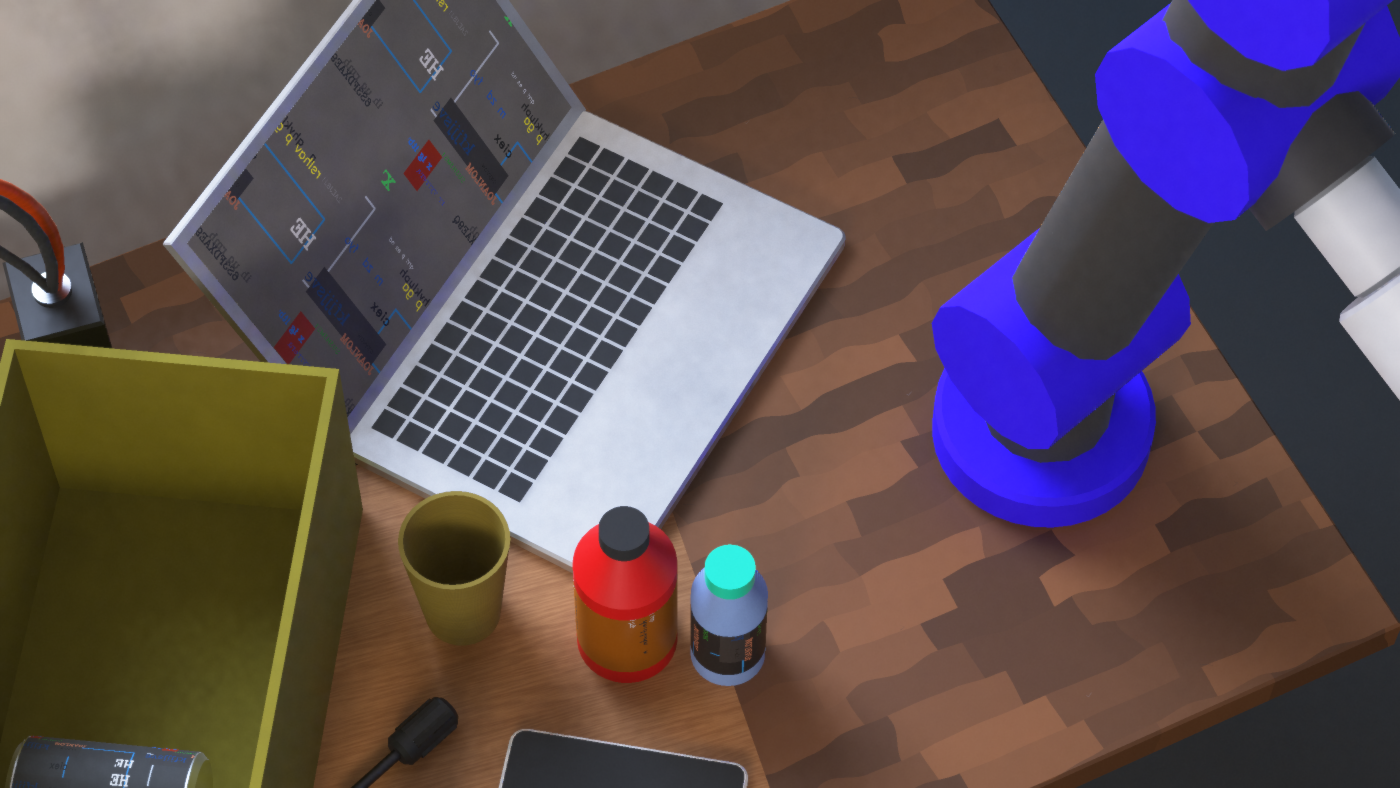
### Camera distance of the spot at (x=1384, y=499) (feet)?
9.9

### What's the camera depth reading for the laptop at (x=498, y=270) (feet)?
7.1

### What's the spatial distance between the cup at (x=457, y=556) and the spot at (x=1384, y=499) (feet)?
4.1

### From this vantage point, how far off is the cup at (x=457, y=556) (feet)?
6.7

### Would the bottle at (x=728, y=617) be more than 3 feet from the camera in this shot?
Yes

